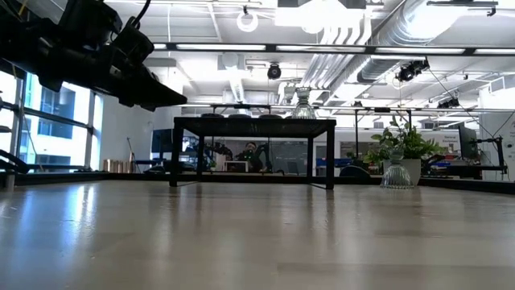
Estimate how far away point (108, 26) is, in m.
0.422
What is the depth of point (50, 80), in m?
0.399
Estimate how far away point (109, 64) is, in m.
0.321
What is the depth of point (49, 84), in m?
0.400
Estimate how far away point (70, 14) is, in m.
0.410
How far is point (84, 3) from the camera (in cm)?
39.8
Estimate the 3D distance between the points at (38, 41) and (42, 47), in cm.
1.1
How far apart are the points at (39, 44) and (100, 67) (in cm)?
15.4
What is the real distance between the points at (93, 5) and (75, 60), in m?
0.092
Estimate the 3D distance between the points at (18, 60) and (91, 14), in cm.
12.1
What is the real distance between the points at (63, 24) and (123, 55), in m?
0.152
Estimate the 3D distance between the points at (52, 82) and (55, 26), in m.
0.083
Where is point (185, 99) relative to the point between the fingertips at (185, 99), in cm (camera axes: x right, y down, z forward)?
0.1, 0.1, -0.4
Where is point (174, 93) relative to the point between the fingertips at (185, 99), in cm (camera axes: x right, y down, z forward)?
-1.5, -0.8, -0.9
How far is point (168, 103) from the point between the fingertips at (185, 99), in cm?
2.7
